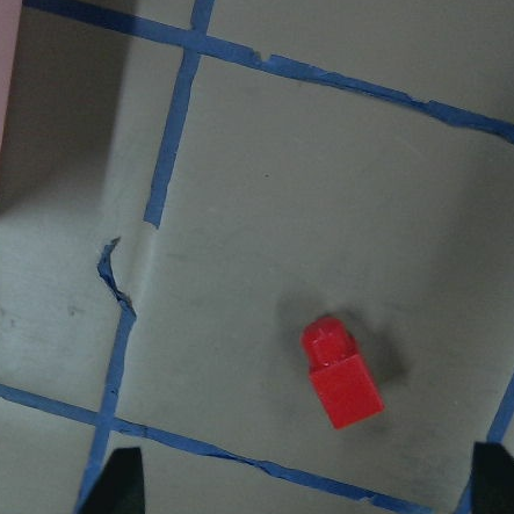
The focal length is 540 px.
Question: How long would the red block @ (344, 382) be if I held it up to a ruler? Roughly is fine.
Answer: 6 centimeters

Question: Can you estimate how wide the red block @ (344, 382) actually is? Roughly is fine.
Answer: 3 centimeters

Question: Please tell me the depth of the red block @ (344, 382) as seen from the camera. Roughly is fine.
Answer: 30 centimeters

